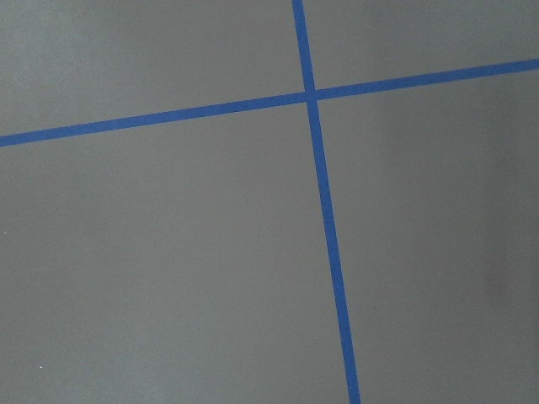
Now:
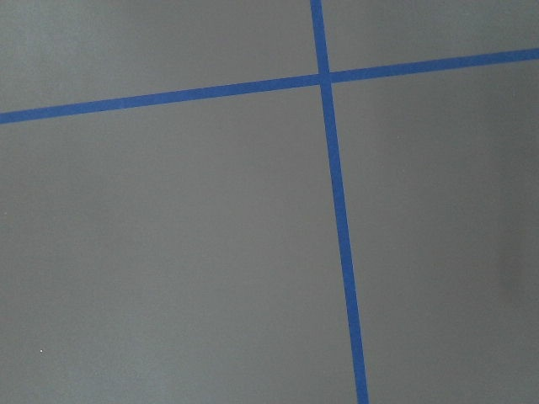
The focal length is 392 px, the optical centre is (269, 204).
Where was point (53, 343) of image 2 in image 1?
[54, 358]
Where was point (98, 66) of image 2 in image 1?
[92, 90]
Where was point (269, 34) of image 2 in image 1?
[256, 55]
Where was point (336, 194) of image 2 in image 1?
[324, 207]
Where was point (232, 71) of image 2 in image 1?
[222, 91]
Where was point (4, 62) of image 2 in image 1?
[2, 88]
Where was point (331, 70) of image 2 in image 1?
[317, 88]
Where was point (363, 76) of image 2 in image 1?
[347, 92]
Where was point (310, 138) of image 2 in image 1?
[297, 153]
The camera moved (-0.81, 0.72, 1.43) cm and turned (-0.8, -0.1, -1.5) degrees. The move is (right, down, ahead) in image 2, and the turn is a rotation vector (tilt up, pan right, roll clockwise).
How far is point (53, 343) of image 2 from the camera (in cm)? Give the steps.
Match in image 1: (54, 358)
Lens distortion: small
Corrected for the turn = (54, 358) rotated by (0.8, 0.1, 1.5) degrees = (52, 346)
Parallax in y = 346 - 343 = 3 px, too small to triangulate
Depth ≈ 36.9 cm
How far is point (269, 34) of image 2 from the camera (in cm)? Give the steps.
Match in image 1: (256, 55)
Lens distortion: small
Corrected for the turn = (256, 55) rotated by (0.8, 0.1, 1.5) degrees = (261, 48)
Parallax in y = 48 - 34 = 14 px
Pixels from centre = 48 - 204 = -156 px
Depth = (focal length · move down - pixels from centre · move ahead) / parallax = (392 · 0.72 - (-156) · 1.43) / 14 = (282.24 - (-223.08)) / 14 = 505.32 / 14 = 36.1 cm
